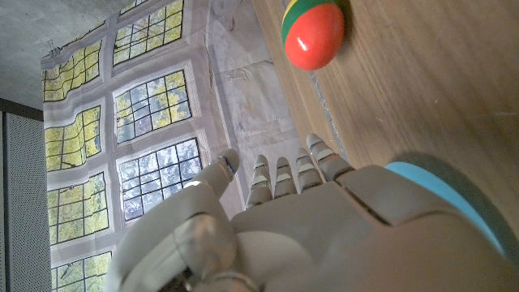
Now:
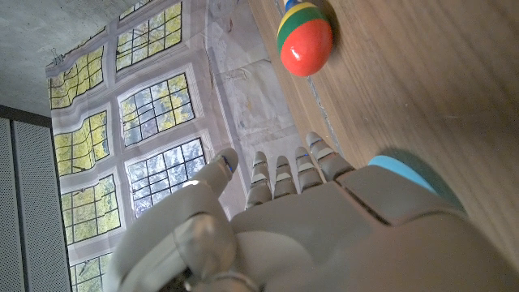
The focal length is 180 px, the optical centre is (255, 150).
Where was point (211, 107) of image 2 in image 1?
[209, 106]
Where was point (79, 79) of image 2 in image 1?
[74, 72]
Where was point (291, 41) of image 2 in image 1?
[297, 29]
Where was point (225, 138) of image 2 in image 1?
[223, 139]
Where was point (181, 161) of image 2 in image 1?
[175, 162]
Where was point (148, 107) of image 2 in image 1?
[144, 104]
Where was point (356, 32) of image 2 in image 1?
[374, 17]
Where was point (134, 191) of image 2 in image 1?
[124, 190]
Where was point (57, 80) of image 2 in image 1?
[53, 73]
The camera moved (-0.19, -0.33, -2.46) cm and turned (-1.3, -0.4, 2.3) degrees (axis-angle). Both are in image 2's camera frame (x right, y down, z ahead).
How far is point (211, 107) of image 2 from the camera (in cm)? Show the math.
Match in image 1: (209, 106)
Lens distortion: small
Corrected for the turn = (209, 106) rotated by (1.3, 0.4, -2.3) degrees = (208, 104)
Shift in x = 208 - 211 = -3 px, too small to triangulate
Depth ≈ 59.3 cm
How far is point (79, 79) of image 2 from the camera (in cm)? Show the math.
Match in image 1: (74, 72)
Lens distortion: small, but non-square pixels can throw off triangulation
Depth ≈ 74.9 cm
